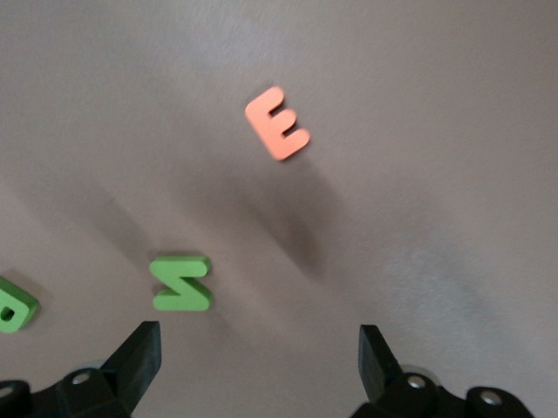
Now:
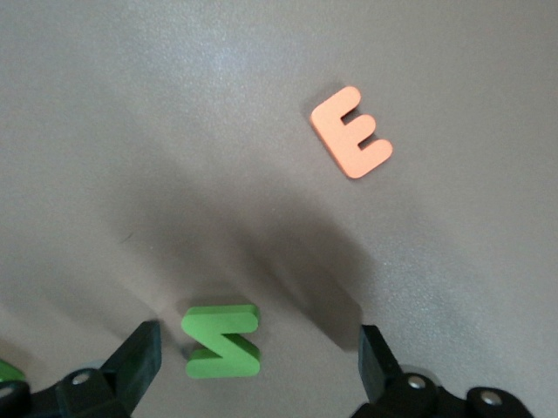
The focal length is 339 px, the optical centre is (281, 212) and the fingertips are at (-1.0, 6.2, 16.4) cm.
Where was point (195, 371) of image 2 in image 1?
[160, 304]
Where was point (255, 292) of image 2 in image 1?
[206, 246]
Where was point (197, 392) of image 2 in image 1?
[163, 322]
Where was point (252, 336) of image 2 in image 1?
[203, 279]
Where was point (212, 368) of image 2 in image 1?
[173, 303]
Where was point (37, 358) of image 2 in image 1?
[47, 289]
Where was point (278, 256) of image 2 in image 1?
[224, 219]
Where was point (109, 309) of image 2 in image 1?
[98, 255]
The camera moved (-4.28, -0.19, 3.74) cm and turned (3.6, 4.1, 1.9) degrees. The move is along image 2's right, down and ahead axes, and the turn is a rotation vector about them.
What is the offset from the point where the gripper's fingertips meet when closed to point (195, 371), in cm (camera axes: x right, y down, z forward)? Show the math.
Same point in image 1: (160, 304)
Lens distortion: small
With the camera's turn undone = (160, 304) rotated by (-3.6, -4.1, -1.9) degrees = (133, 335)
Disparity in x = 133 - 195 = -62 px
Pixels from centre = 133 - 281 = -148 px
Depth = (focal length * move right - pixels from centre * move ahead) / disparity = (339 * (-4.28) - (-148) * 3.74) / (-62) = (-1450.92 - (-553.52)) / (-62) = -897.4 / (-62) = 14.5 cm
Right of the camera = (x - centre x) * depth / focal length = (195 - 281) * 14.5 / 339 = -3.7 cm
Down from the camera = (y - centre y) * depth / focal length = (371 - 212) * 14.5 / 339 = 6.8 cm
Offset = (right, down, depth) - fingertips = (-3.7, 6.8, 14.5) - (-1.0, 6.2, 16.4) = (-2.7, 0.6, -1.9) cm
Would the fingertips close on that exact spot? maybe
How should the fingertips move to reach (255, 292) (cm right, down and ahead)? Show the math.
Same point in image 1: (206, 246)
Lens distortion: small
With the camera's turn undone = (206, 246) rotated by (-3.6, -4.1, -1.9) degrees = (181, 271)
Disparity in x = 181 - 255 = -74 px
Pixels from centre = 181 - 281 = -100 px
Depth = (focal length * move right - pixels from centre * move ahead) / disparity = (339 * (-4.28) - (-100) * 3.74) / (-74) = (-1450.92 - (-374)) / (-74) = -1076.92 / (-74) = 14.6 cm
Right of the camera = (x - centre x) * depth / focal length = (255 - 281) * 14.6 / 339 = -1.1 cm
Down from the camera = (y - centre y) * depth / focal length = (292 - 212) * 14.6 / 339 = 3.4 cm
Offset = (right, down, depth) - fingertips = (-1.1, 3.4, 14.6) - (-1.0, 6.2, 16.4) = (-0.1, -2.8, -1.8) cm
Would the fingertips close on that exact spot? no
